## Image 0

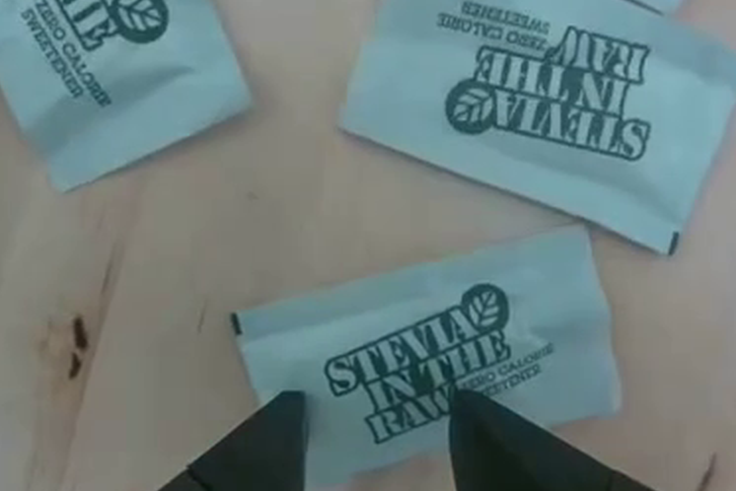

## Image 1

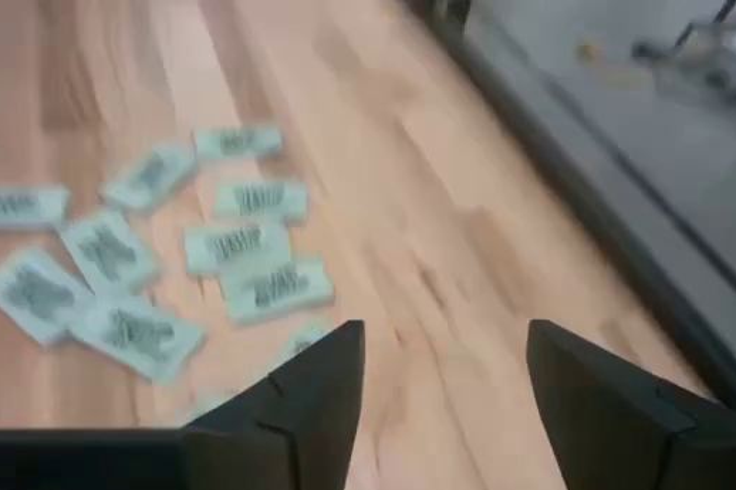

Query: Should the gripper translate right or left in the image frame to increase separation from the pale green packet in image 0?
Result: Right
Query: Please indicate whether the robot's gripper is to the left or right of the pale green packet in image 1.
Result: Right
